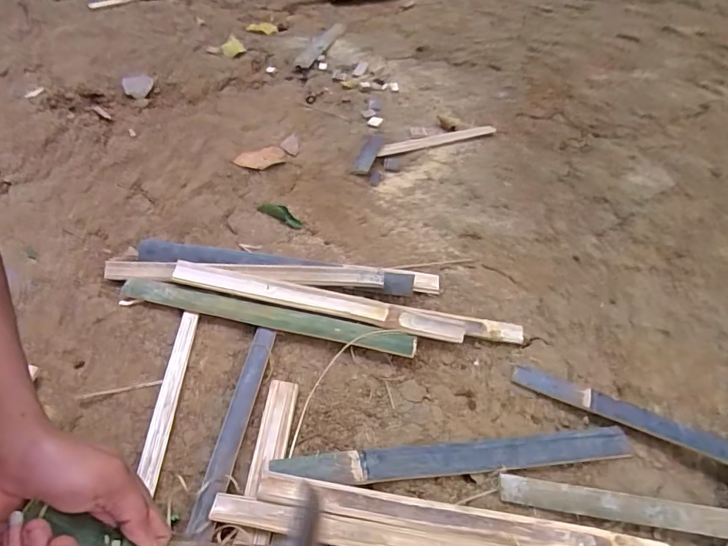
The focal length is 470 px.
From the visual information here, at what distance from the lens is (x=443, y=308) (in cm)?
67.7

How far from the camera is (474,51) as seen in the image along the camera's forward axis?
4.328ft

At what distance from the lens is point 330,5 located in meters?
1.65

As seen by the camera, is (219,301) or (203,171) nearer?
(219,301)

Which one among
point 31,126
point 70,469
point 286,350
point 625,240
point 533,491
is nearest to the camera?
point 70,469

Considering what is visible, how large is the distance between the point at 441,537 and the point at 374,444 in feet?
0.38

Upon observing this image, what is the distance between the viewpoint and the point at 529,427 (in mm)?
558

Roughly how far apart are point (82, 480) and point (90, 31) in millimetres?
1479

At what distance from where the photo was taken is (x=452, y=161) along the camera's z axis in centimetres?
93.7

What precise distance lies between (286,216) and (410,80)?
54.9cm

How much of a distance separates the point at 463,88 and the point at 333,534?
1009mm

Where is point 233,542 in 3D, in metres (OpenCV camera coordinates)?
(-0.124, 0.256, 0.418)

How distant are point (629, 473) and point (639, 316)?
9.70 inches

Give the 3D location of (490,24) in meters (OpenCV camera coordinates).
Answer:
(0.384, -0.769, 1.546)

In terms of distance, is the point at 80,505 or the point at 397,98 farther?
the point at 397,98

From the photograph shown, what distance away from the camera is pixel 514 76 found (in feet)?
3.82

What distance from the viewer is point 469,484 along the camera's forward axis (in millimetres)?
500

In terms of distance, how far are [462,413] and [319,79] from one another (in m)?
0.91

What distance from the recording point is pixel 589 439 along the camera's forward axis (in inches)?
21.39

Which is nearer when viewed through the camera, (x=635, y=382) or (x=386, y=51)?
(x=635, y=382)

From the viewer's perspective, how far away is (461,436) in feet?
1.77

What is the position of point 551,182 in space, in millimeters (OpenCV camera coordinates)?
(341, -165, 909)

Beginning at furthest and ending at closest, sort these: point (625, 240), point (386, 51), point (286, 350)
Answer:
1. point (386, 51)
2. point (625, 240)
3. point (286, 350)
